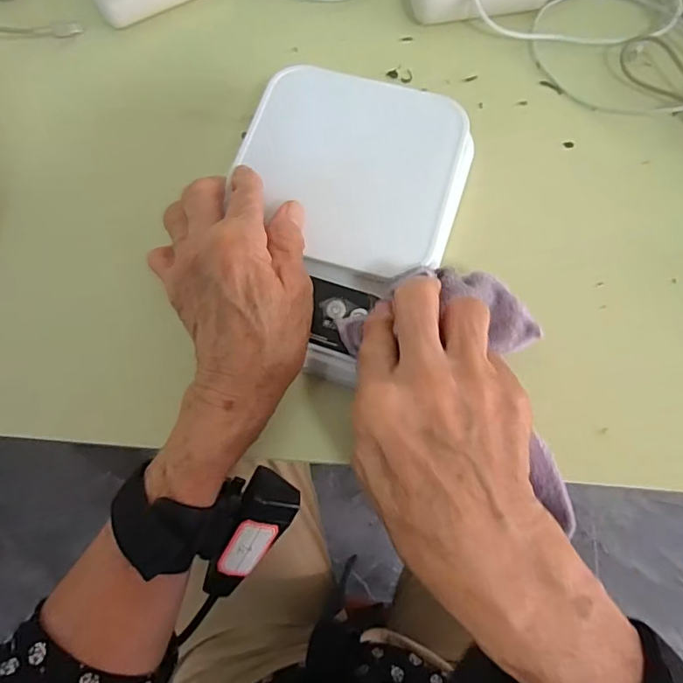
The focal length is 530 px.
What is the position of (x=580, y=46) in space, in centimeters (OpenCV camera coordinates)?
(17.9, -22.2, 38.8)

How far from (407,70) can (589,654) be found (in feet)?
1.213

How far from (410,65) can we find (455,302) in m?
0.228

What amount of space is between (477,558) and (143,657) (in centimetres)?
18.3

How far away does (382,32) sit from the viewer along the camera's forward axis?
40.2 centimetres

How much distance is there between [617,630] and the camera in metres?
0.221

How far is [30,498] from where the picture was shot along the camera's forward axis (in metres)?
1.044

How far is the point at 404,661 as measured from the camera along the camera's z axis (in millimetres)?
410

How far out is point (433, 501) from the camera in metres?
0.220

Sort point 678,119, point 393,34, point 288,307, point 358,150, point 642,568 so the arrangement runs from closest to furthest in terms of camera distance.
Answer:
point 288,307
point 358,150
point 678,119
point 393,34
point 642,568

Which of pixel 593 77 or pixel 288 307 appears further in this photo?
pixel 593 77

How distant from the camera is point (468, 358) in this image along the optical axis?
0.803 ft

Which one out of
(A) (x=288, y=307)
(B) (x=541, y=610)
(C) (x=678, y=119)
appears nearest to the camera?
(B) (x=541, y=610)

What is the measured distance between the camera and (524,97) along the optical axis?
378 millimetres

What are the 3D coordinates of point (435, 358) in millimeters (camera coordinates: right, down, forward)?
(42, 7, 238)

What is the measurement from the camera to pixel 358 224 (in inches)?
12.36

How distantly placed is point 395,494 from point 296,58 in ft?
1.099

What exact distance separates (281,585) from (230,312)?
0.364 meters

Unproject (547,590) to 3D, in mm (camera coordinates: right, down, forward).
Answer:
(81, 97, 215)

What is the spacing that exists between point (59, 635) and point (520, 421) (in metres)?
0.239

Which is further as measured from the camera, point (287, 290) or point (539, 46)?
point (539, 46)

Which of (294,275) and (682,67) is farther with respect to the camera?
(682,67)

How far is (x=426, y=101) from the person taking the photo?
13.06 inches
